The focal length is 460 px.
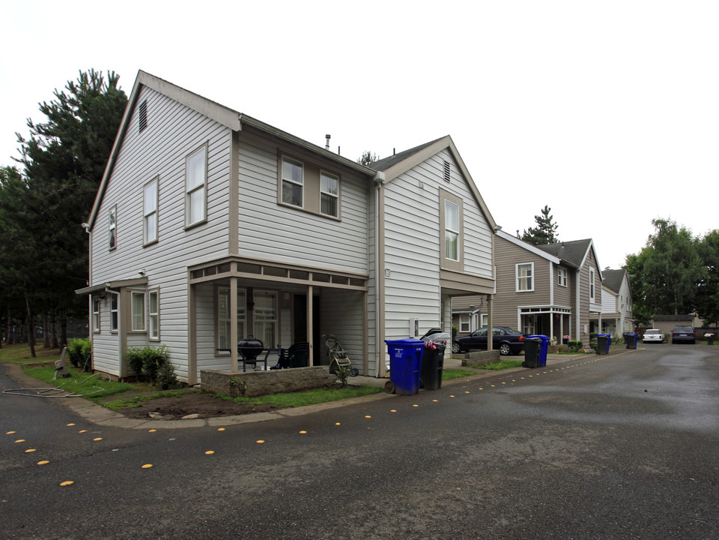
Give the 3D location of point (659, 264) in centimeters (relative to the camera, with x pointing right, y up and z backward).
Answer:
(3376, 63, -5139)

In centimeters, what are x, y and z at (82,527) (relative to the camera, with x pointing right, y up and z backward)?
(-219, -203, -364)

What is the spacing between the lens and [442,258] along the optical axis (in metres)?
15.8

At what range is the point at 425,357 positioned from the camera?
36.1ft

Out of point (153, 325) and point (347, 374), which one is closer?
point (347, 374)

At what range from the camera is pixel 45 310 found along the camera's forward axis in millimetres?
30201

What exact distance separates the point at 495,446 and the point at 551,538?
2.54 m

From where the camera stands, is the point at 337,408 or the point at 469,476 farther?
the point at 337,408

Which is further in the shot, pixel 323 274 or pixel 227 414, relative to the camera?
pixel 323 274

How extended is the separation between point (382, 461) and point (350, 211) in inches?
341

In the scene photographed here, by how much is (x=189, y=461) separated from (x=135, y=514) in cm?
149

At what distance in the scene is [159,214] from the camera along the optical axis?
43.1ft

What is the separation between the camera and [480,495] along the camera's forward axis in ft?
14.0

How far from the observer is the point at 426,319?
14.9 meters

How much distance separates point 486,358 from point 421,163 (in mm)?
7501

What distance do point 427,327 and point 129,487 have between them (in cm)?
1130

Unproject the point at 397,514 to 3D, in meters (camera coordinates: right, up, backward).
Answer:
(0.32, -2.05, -3.84)

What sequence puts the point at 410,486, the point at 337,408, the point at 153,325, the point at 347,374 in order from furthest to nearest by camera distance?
the point at 153,325 > the point at 347,374 > the point at 337,408 > the point at 410,486

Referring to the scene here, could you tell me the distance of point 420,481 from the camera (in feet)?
15.2

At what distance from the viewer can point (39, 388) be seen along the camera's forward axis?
41.1ft

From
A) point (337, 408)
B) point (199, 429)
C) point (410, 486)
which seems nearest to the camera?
point (410, 486)

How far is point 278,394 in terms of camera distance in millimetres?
9673

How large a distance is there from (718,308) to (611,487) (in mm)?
59763
